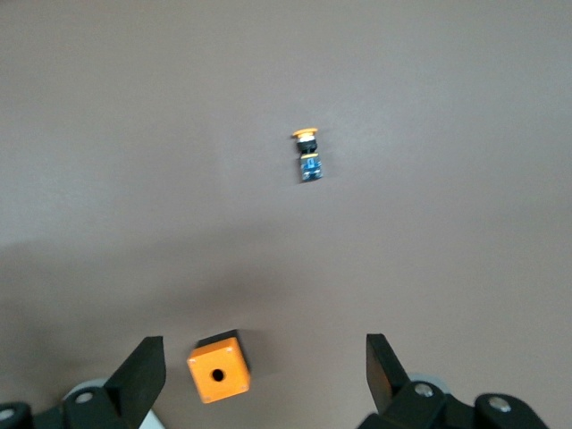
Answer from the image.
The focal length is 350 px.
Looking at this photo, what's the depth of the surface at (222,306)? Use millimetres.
584
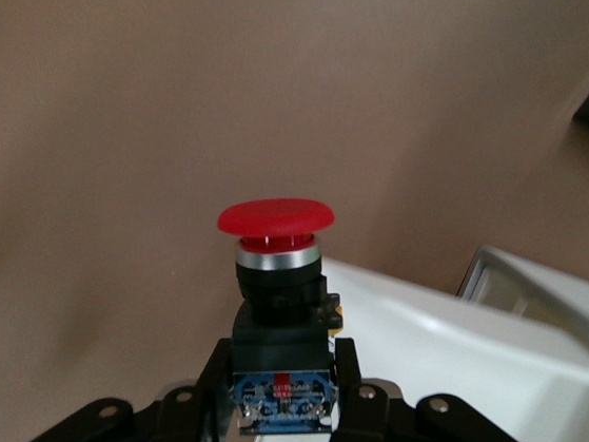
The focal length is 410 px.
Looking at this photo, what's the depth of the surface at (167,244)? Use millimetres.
405
